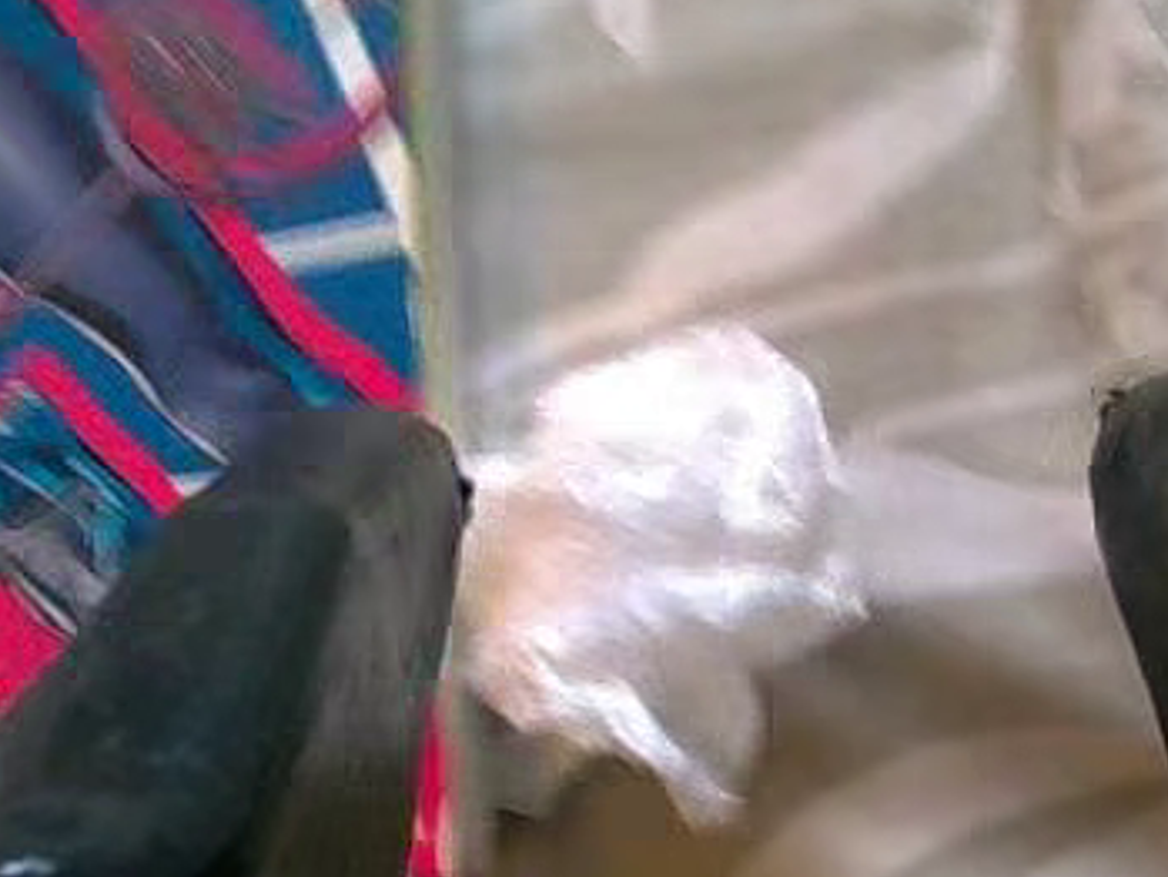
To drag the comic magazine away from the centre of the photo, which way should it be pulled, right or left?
left
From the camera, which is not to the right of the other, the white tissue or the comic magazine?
the comic magazine
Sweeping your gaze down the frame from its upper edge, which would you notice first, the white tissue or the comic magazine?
the comic magazine
